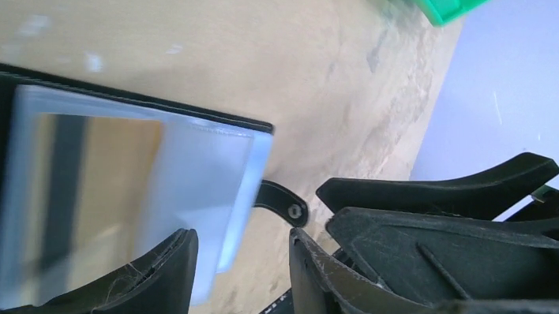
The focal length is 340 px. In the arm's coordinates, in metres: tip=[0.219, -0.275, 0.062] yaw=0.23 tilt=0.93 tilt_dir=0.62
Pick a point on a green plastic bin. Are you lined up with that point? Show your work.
Green plastic bin: at (445, 1)
Spot straight below the gripper: (170, 197)
Error right in the image: about 0.284 m
Error up in the image: about 0.084 m
Image right, in the arm's axes = (cos(yaw), sin(yaw)) = (cos(0.23), sin(0.23)) = (0.974, 0.228)
Image up, in the arm's axes = (-sin(yaw), cos(yaw)) = (-0.228, 0.974)
Move = error right * image right + error up * image up = 0.284 * (0.974, 0.228) + 0.084 * (-0.228, 0.974) = (0.257, 0.147) m
Goal = tip + move = (0.219, -0.275) + (0.257, 0.147) = (0.476, -0.128) m
Distance to move = sqrt(0.257^2 + 0.147^2) = 0.296 m
Lined up (within 0.02 m)? 0.296 >= 0.02, so no
